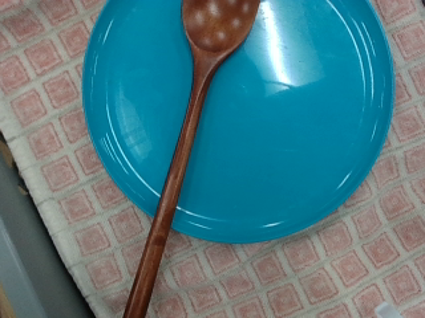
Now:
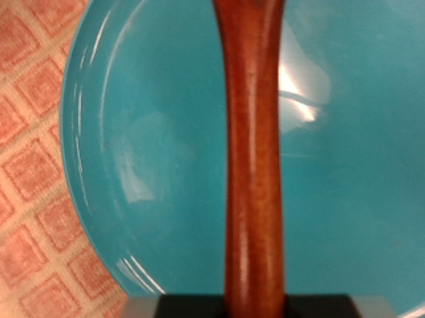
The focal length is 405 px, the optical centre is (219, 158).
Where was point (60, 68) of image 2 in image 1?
[88, 29]
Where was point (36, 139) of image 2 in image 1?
[66, 71]
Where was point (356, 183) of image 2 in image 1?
[254, 134]
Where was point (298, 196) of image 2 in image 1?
[219, 136]
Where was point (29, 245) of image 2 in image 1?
[53, 135]
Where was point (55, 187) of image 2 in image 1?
[73, 103]
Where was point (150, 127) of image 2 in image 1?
[138, 77]
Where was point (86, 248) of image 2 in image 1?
[87, 144]
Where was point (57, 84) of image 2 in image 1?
[85, 38]
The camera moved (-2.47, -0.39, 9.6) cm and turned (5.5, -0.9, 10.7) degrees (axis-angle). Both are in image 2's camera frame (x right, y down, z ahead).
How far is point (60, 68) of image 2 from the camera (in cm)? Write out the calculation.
Match in image 1: (88, 29)
Lens distortion: small
Corrected for the turn = (88, 29) rotated by (-5.5, 0.9, -10.7) degrees = (80, 96)
Shift in y = 96 - 68 = 28 px
Pixels from centre = 96 - 158 = -62 px
Depth = (focal length * move down - pixels from centre * move ahead) / shift = (405 * (-0.39) - (-62) * 9.6) / 28 = (-157.95 - (-595.2)) / 28 = 437.25 / 28 = 15.6 cm
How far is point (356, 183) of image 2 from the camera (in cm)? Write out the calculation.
Match in image 1: (254, 134)
Lens distortion: small
Corrected for the turn = (254, 134) rotated by (-5.5, 0.9, -10.7) degrees = (259, 166)
Shift in x = 259 - 356 = -97 px
Pixels from centre = 259 - 219 = 40 px
Depth = (focal length * move right - pixels from centre * move ahead) / shift = (405 * (-2.47) - 40 * 9.6) / (-97) = (-1000.35 - 384) / (-97) = -1384.35 / (-97) = 14.3 cm
